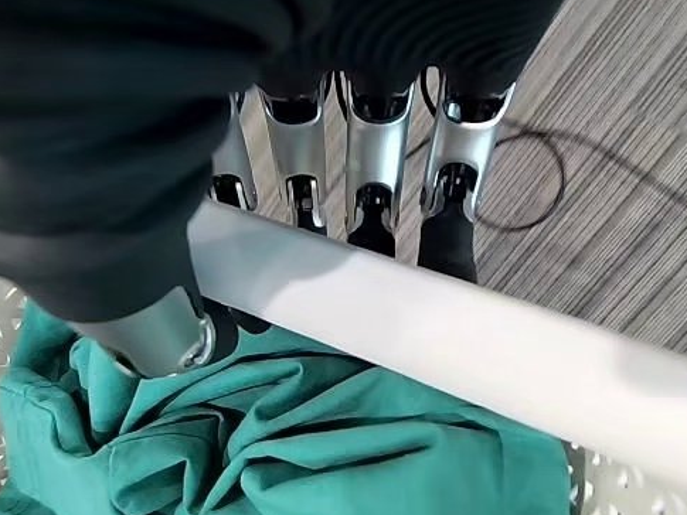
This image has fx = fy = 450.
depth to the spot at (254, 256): 9.4 cm
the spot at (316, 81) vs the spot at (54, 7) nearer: the spot at (54, 7)
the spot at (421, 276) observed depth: 8.4 cm
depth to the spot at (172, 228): 6.1 cm
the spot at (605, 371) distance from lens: 7.2 cm
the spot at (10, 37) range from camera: 3.8 cm
